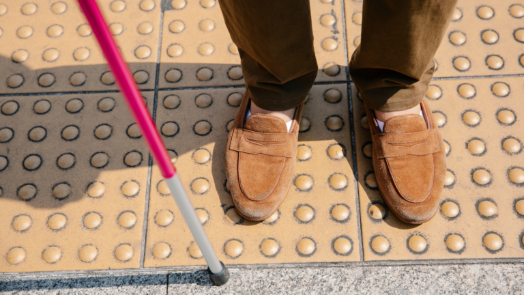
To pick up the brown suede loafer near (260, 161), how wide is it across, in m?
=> Around 0.112 m
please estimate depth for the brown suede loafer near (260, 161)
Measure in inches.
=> Around 29.2 in
